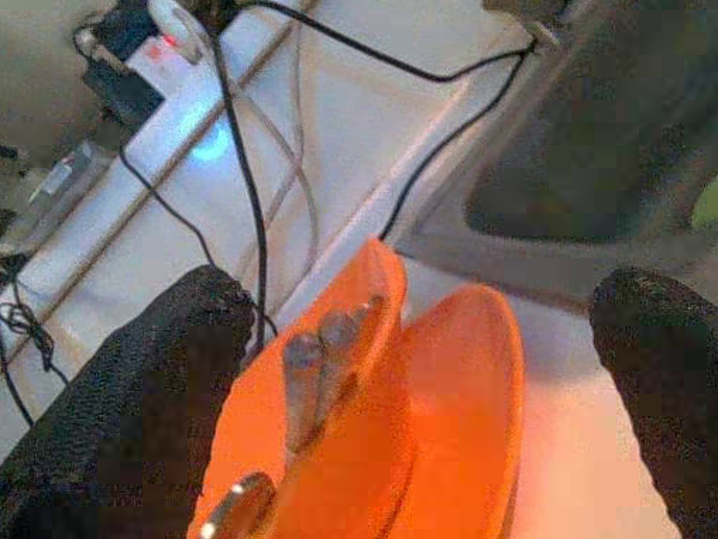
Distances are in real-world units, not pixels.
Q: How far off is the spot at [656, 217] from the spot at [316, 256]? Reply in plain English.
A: Somewhere around 31.0 centimetres.
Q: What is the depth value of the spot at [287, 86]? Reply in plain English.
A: The depth is 51.9 centimetres.
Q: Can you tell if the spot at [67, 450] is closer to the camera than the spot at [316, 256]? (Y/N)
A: Y
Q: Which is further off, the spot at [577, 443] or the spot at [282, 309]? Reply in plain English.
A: The spot at [282, 309], by depth.
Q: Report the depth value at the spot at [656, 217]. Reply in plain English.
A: The spot at [656, 217] sits about 48.3 centimetres away.
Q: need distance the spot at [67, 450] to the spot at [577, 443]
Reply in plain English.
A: Estimated: 14.7 centimetres.
